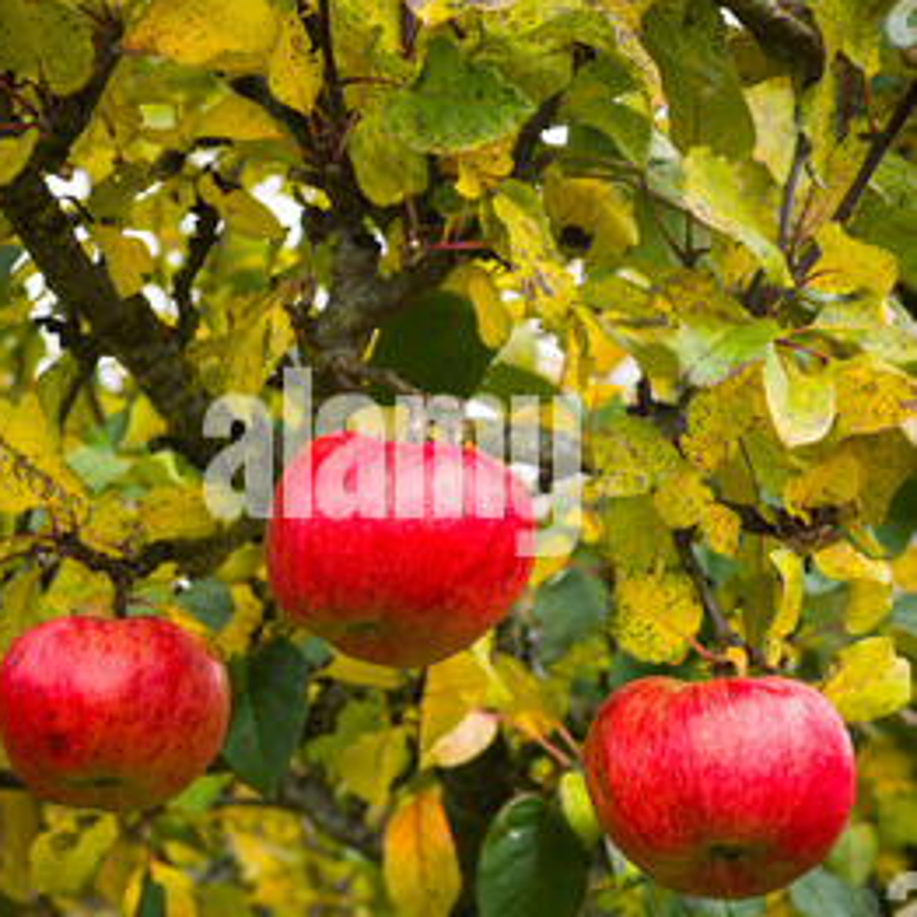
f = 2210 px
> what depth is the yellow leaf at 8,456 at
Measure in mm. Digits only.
695
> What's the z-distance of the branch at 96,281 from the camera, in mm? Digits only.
701
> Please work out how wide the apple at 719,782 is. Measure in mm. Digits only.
78
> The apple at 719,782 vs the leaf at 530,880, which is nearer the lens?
apple
